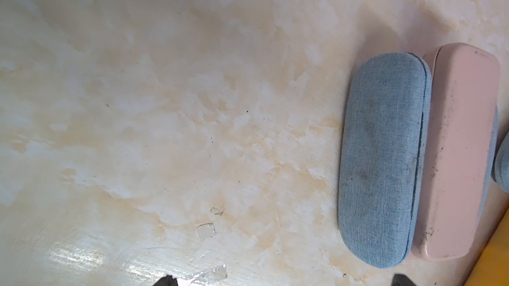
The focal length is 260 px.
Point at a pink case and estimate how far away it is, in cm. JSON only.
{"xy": [459, 148], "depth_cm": 19.7}
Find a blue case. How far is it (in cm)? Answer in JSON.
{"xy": [383, 165], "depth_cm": 19.0}
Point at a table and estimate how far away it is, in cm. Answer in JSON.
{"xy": [108, 125], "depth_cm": 15.9}
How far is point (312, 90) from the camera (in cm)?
21.1
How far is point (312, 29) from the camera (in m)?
0.20
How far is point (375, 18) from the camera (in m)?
0.23
